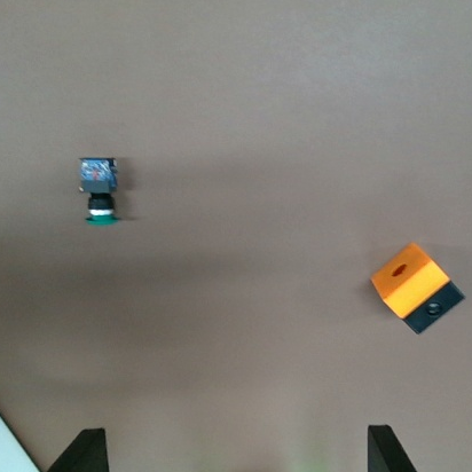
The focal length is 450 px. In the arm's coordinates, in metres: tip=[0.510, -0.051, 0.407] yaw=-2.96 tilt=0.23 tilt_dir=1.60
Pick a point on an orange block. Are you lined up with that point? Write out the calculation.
Orange block: pixel (416, 288)
Where the gripper would land: (266, 208)
Error right in the image ≈ 0.173 m
Error up in the image ≈ -0.080 m
Image right, in the arm's axes = (cos(yaw), sin(yaw)) = (cos(-2.96), sin(-2.96)) = (-0.984, -0.181)
Image up, in the arm's axes = (-sin(yaw), cos(yaw)) = (0.181, -0.984)
Move = error right × image right + error up × image up = 0.173 × (-0.984, -0.181) + (-0.080) × (0.181, -0.984) = (-0.185, 0.047) m
New position = tip + move = (0.510, -0.051) + (-0.185, 0.047) = (0.325, -0.004) m
Distance to move = √((-0.185)² + 0.047²) = 0.191 m
Lined up (within 0.02 m)? 0.191 ≥ 0.02, so no
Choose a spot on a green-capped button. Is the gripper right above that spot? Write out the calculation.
Green-capped button: pixel (101, 193)
Where the gripper would land: (266, 208)
Error right in the image ≈ -0.196 m
Error up in the image ≈ 0.025 m
Image right, in the arm's axes = (cos(yaw), sin(yaw)) = (cos(-2.96), sin(-2.96)) = (-0.984, -0.181)
Image up, in the arm's axes = (-sin(yaw), cos(yaw)) = (0.181, -0.984)
Move = error right × image right + error up × image up = -0.196 × (-0.984, -0.181) + 0.025 × (0.181, -0.984) = (0.197, 0.011) m
New position = tip + move = (0.510, -0.051) + (0.197, 0.011) = (0.707, -0.040) m
Distance to move = √(0.197² + 0.011²) = 0.197 m
Lined up (within 0.02 m)? 0.197 ≥ 0.02, so no
